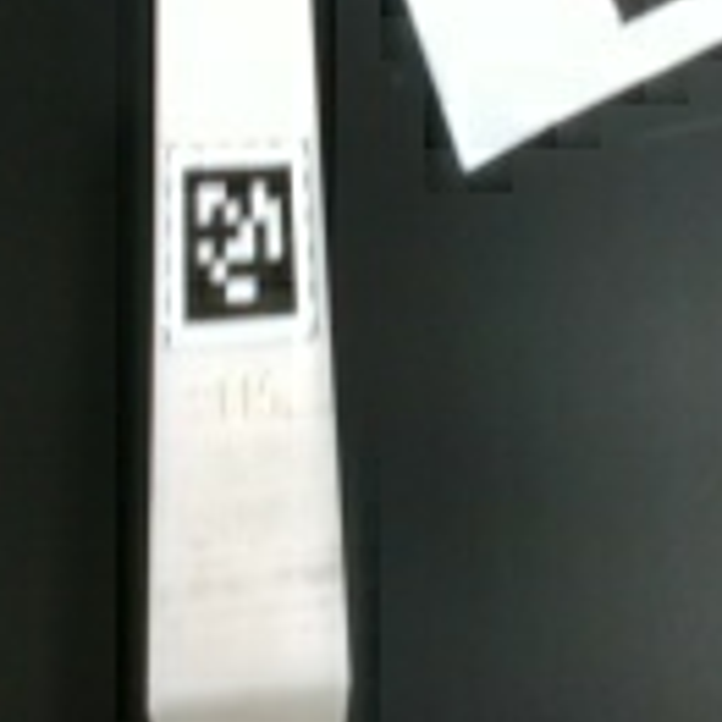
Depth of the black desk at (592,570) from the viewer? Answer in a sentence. The black desk at (592,570) sits 17.8 cm from the camera.
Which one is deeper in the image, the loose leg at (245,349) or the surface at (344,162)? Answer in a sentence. Depth comparison of the surface at (344,162) and the loose leg at (245,349): the farther is the surface at (344,162).
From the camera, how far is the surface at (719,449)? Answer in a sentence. The surface at (719,449) is at a depth of 18.9 cm.
